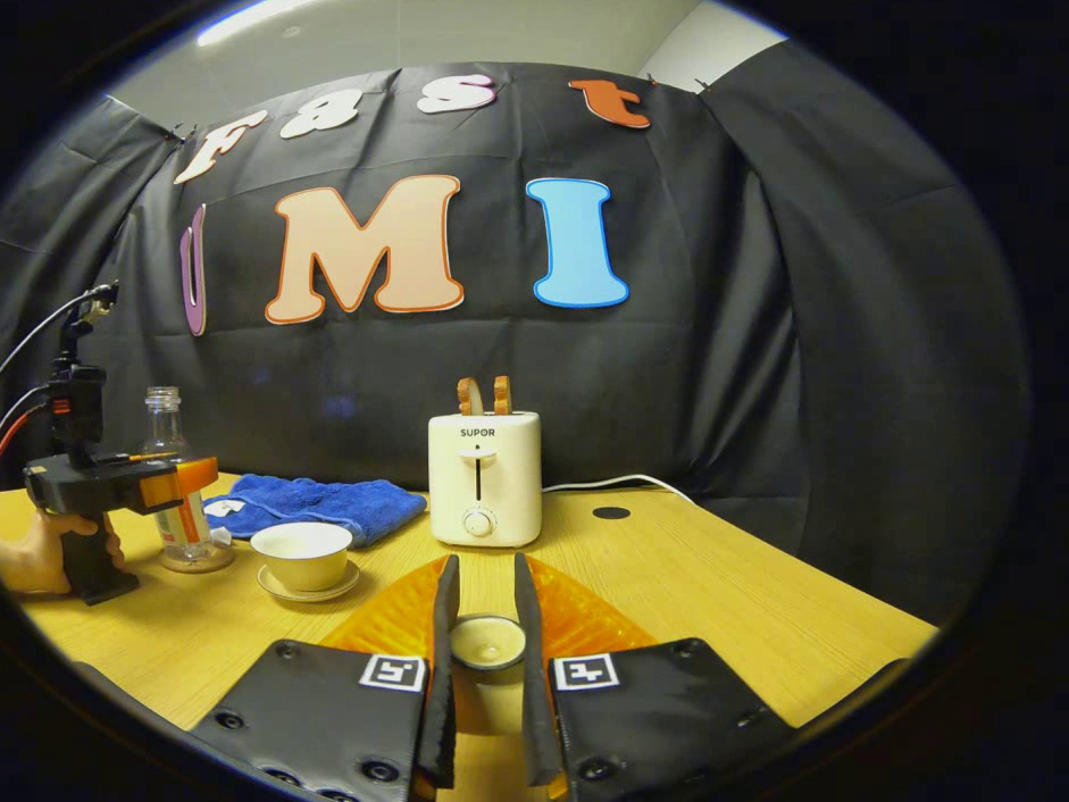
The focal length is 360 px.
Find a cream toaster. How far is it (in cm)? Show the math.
Location: (485, 478)
Edge pixels: (428, 471), (540, 471)
Apparent size = 540 - 428 = 112 px
Real size ≈ 12.4 cm
Depth = focal length * real size / apparent size = 360 * 12.4 / 112 = 39.9 cm
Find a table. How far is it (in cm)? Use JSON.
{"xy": [731, 603], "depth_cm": 20.6}
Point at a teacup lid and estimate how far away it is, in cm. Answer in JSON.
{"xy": [486, 641], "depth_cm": 9.8}
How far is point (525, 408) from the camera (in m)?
0.608
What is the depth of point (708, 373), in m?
0.566
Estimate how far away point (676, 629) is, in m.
0.193
